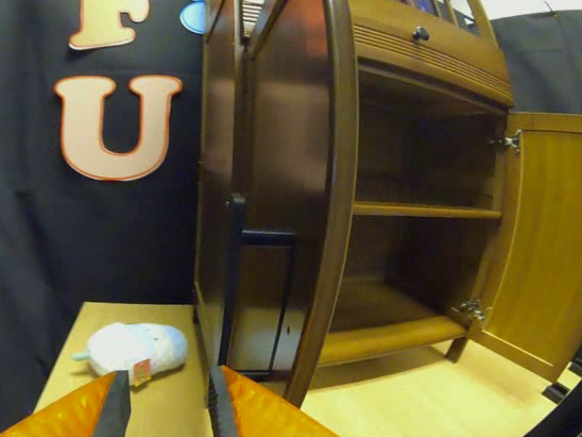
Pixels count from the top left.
The depth of point (187, 59) is 82.1 cm.
From where the picture was taken, point (103, 356) is about 46.4 cm away.
In this image, the depth of point (194, 90) is roughly 84.3 cm.
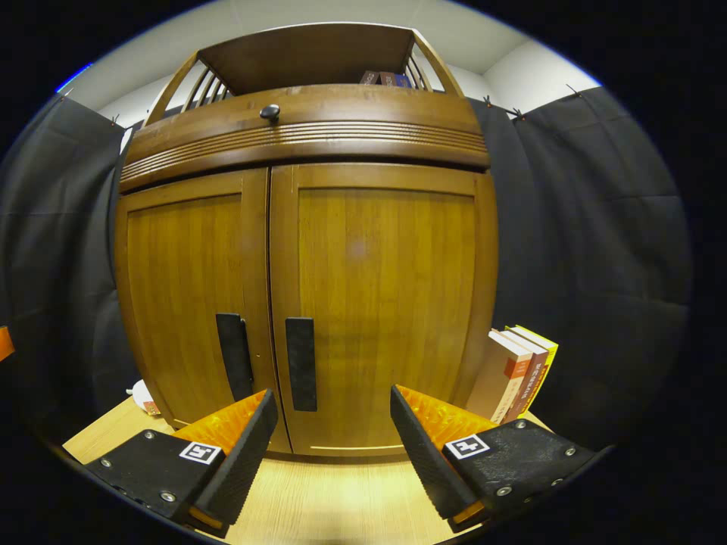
The depth of point (288, 141) is 24.9 cm.
From where the picture was taken, point (238, 365) is about 25.0 cm away.
In this image, the depth of point (317, 378) is roughly 29.5 cm.
